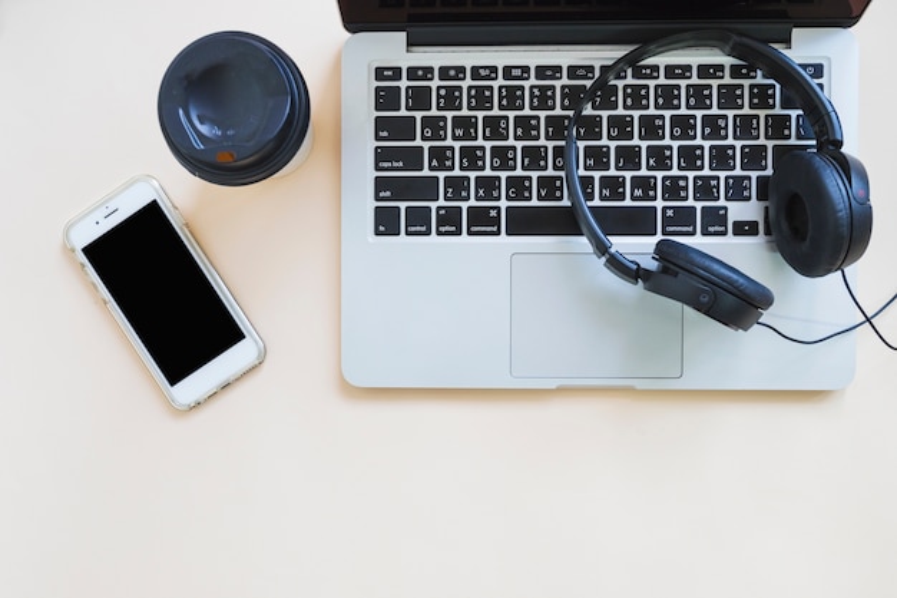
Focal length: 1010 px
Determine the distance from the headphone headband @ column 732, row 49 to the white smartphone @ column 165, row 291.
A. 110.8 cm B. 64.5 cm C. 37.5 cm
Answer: C.
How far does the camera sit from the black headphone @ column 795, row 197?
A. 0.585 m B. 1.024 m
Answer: A.
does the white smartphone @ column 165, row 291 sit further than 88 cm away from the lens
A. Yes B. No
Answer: B.
